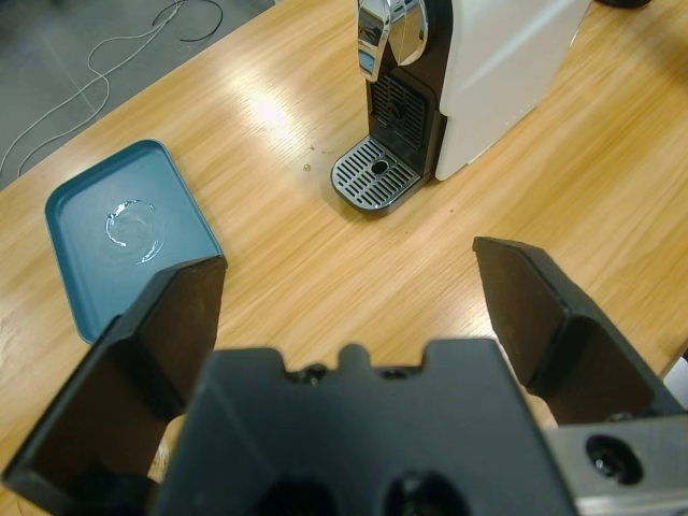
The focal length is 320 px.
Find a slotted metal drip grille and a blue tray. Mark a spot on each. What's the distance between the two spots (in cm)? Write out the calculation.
Slotted metal drip grille: pixel (369, 190), depth: about 34.1 cm
Blue tray: pixel (125, 219), depth: about 38.7 cm
Difference across the image: about 29.5 cm
Depth difference = 38.7 - 34.1 = 4.6 cm
Total distance = sqrt(difference across the image^2 + depth difference^2) = sqrt(29.5^2 + 4.6^2) = 29.9 cm
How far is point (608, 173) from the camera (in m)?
0.349
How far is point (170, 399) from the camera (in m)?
0.083
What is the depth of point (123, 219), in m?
0.387
